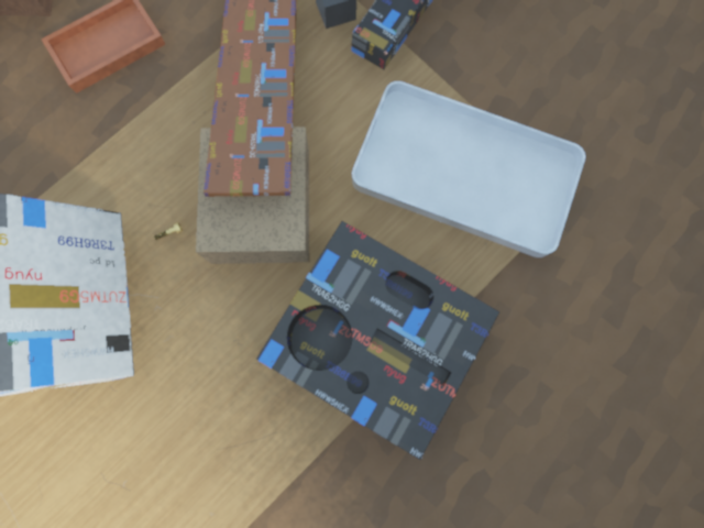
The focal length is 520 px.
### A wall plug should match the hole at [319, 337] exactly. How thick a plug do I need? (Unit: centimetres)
Roughly 4.3 cm.

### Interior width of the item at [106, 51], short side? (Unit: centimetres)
Roughly 4.0 cm.

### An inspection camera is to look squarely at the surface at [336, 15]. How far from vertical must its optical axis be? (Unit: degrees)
Roughly 90 deg.

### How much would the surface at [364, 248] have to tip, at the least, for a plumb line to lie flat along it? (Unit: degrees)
Roughly 90 deg.

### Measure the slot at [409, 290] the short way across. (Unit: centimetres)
Roughly 1.8 cm.

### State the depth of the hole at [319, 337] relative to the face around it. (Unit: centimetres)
Roughly 3.1 cm.

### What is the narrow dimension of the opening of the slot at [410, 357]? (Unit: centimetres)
Roughly 1.1 cm.

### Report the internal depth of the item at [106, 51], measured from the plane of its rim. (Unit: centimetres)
Roughly 0.8 cm.

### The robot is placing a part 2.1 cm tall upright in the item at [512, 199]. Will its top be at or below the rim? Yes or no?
No.

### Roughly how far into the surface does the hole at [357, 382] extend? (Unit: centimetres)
Roughly 1.3 cm.

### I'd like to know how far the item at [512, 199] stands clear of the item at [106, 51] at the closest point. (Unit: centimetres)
Roughly 18.3 cm.

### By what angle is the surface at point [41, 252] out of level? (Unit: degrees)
Roughly 54 deg.

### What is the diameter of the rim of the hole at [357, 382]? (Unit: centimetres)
Roughly 1.4 cm.

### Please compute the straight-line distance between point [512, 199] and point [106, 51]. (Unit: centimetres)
Roughly 34.3 cm.

